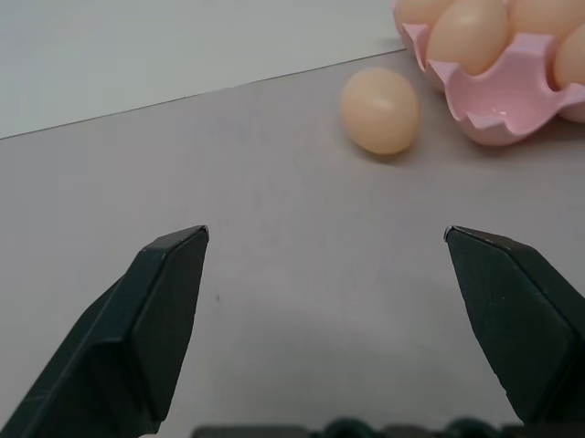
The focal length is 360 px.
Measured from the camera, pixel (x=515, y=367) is seven centimetres away.
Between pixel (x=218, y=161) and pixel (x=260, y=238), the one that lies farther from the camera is pixel (x=218, y=161).
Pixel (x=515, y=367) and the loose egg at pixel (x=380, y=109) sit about thirteen centimetres from each other.
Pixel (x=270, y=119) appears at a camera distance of twenty-two centimetres.
